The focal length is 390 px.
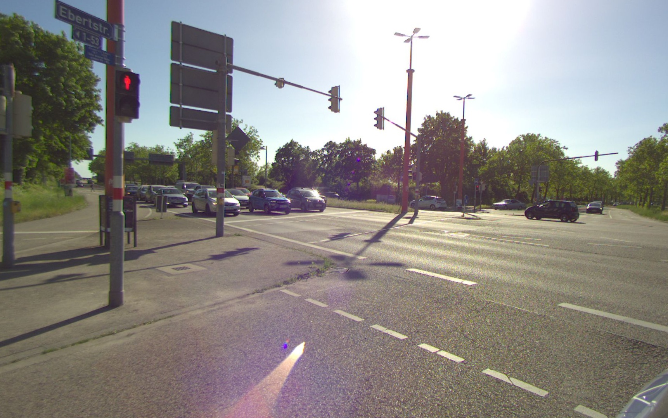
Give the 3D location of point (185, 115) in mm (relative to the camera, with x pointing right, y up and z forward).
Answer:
(-4746, 2892, 12357)

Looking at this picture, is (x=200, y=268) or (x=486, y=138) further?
(x=486, y=138)

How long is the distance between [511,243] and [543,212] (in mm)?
18394

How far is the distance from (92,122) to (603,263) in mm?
34257

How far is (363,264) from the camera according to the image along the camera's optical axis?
26.9 ft

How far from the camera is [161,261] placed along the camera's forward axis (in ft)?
26.5

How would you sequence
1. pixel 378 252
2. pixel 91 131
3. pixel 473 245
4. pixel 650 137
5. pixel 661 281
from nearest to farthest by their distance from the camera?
pixel 661 281 < pixel 378 252 < pixel 473 245 < pixel 91 131 < pixel 650 137

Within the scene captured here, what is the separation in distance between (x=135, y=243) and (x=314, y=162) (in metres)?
69.3

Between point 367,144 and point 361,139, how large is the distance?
1.69 meters

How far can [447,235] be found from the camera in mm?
14294

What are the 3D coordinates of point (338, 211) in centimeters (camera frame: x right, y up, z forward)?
(28, -15, 2681)

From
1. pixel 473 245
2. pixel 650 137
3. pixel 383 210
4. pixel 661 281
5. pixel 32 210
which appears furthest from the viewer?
pixel 650 137

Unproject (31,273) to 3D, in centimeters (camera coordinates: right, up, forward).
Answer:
(-519, -106, 666)

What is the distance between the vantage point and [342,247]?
35.4 feet

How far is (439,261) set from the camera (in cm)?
898

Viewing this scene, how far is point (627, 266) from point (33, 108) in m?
12.9

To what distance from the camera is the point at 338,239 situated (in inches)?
486

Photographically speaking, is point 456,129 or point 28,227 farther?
point 456,129

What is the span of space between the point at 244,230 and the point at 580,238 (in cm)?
1225

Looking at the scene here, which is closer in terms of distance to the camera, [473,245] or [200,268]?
[200,268]

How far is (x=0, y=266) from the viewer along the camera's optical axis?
696 cm

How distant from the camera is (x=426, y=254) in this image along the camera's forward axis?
31.8 ft

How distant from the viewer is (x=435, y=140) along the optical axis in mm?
59721
